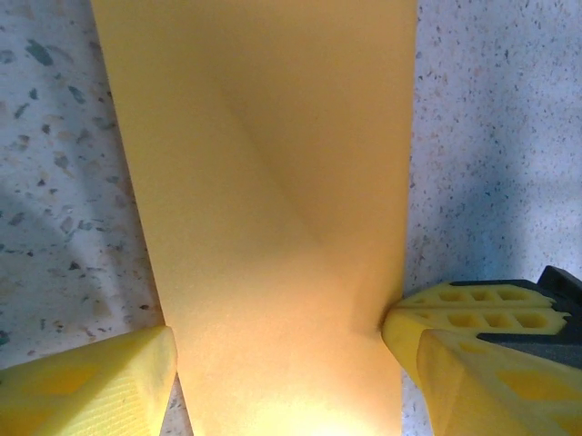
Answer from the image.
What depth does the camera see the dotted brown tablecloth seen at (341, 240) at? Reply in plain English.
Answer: This photo doesn't show any dotted brown tablecloth.
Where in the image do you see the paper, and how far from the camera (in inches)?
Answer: (273, 181), 4.3 in
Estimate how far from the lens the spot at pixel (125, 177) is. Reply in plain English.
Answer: The distance from the camera to the spot at pixel (125, 177) is 3.3 in.
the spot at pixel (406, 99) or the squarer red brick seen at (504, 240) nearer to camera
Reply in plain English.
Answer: This image doesn't seem to have a squarer red brick in it.
